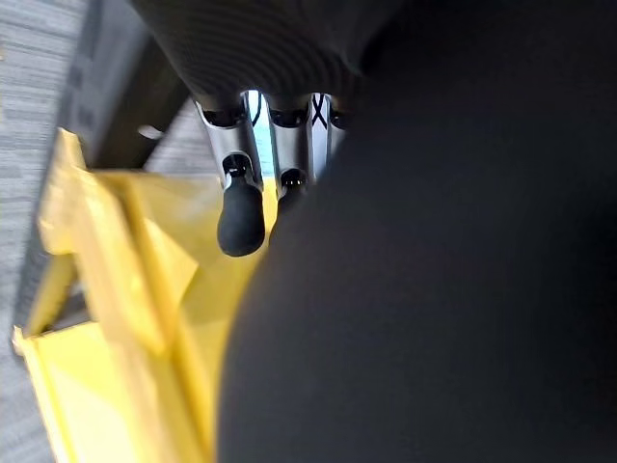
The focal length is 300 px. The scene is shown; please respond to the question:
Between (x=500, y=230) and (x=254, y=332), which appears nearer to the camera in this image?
(x=500, y=230)

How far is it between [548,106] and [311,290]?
52 mm

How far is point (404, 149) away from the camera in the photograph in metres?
0.06

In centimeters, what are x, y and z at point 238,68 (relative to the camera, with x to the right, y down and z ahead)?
(-1.9, -4.5, 7.6)

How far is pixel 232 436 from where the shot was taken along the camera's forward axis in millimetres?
72

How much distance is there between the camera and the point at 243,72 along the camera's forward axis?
78mm

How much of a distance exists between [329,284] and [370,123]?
3.3cm

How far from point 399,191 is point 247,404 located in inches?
2.28

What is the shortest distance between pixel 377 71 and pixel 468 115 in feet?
0.07

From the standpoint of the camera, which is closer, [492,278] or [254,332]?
[492,278]

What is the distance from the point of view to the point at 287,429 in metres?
0.06

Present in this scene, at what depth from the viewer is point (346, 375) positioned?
0.187 ft

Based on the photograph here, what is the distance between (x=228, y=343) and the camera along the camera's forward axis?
3.07 inches

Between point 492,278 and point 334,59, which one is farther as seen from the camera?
point 334,59

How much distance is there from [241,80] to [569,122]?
72 mm

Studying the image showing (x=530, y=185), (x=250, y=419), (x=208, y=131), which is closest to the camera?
(x=530, y=185)

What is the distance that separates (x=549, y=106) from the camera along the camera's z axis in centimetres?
4.8

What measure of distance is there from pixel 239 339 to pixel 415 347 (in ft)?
0.14

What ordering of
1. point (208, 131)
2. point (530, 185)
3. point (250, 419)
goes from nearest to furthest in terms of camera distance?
point (530, 185) → point (250, 419) → point (208, 131)

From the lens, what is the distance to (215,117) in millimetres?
102

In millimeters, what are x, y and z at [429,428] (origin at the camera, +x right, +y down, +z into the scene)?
(19, 30, 50)

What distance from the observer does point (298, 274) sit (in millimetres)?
66

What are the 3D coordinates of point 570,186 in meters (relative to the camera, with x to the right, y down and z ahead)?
(0.039, -0.010, 0.047)
